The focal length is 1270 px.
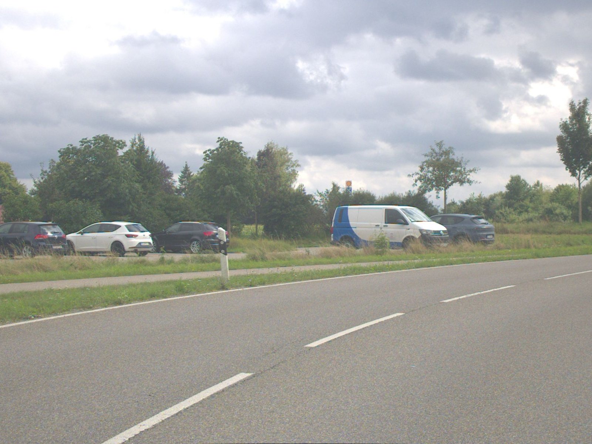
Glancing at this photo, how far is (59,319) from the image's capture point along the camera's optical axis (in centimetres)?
1531

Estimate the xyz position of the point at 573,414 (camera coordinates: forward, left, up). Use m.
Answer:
(9.33, -2.04, -1.40)

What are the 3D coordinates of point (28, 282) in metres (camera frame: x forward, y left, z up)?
(25.75, 5.44, -1.21)

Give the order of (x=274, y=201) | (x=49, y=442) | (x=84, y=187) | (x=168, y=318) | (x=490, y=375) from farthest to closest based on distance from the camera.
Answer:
(x=274, y=201)
(x=84, y=187)
(x=168, y=318)
(x=490, y=375)
(x=49, y=442)

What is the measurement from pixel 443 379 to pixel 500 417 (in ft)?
6.69

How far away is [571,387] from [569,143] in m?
65.0

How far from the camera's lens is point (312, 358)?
12.0 meters

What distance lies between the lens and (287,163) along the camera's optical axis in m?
72.4

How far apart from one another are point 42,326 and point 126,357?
8.99ft

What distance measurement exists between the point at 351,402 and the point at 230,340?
3.92 meters

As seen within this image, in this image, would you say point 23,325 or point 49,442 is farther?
point 23,325

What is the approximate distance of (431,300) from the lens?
61.5 feet

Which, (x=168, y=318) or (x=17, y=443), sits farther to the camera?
(x=168, y=318)

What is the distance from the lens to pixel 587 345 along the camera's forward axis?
533 inches

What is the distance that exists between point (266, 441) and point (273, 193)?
6417 centimetres

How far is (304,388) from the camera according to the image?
405 inches

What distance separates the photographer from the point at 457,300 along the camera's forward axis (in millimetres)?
18727

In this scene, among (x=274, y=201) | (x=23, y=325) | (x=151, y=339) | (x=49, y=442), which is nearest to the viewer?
(x=49, y=442)

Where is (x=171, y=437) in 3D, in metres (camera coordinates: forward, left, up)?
(8.15, 0.80, -1.38)

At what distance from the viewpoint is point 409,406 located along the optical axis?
9.60m

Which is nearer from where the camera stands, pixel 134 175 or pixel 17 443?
pixel 17 443

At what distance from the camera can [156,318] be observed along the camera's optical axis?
1562 cm

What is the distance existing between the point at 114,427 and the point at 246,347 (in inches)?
175
